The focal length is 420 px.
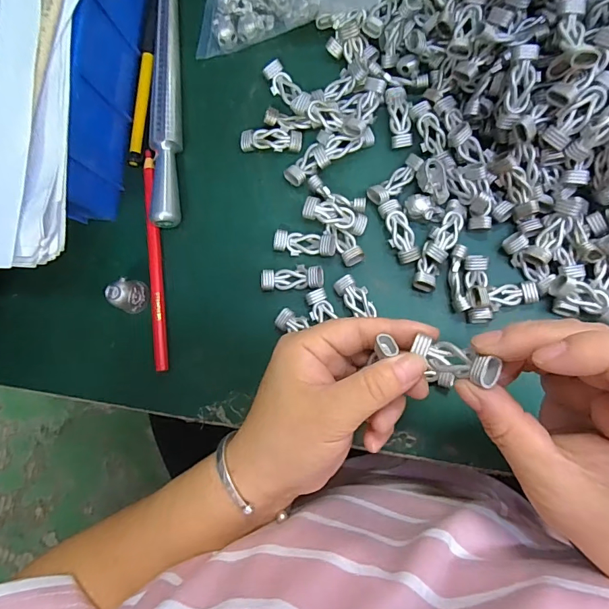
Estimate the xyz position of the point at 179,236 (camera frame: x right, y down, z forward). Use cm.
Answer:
(-9.5, -5.2, 31.7)

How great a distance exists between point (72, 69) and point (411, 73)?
0.22 m

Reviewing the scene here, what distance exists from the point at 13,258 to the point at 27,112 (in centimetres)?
8.4

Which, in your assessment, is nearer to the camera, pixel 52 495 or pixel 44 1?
pixel 44 1

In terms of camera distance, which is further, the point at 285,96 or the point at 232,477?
the point at 285,96

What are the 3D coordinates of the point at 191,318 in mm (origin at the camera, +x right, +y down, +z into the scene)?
(-84, 10, 312)

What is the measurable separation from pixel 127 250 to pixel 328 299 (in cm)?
16.4

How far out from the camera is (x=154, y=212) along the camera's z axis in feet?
0.99

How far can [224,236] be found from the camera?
0.31 meters

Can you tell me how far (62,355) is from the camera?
1.053ft

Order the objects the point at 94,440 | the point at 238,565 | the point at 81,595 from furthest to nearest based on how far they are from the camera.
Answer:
the point at 94,440 → the point at 81,595 → the point at 238,565

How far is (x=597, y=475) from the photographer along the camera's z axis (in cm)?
17.2

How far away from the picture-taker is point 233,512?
0.22 meters

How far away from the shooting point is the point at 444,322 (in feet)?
0.96

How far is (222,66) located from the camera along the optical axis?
32.7 cm

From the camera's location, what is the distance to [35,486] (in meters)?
1.16

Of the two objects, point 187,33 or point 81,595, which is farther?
point 187,33

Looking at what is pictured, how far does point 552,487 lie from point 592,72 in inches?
8.91

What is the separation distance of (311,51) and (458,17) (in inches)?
4.20

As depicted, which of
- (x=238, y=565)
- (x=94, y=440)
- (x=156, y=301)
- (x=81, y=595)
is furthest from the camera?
(x=94, y=440)

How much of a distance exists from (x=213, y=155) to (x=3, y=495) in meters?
1.31

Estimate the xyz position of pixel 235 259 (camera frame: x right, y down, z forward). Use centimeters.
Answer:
(-5.2, -3.4, 31.0)

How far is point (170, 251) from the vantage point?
12.52 inches
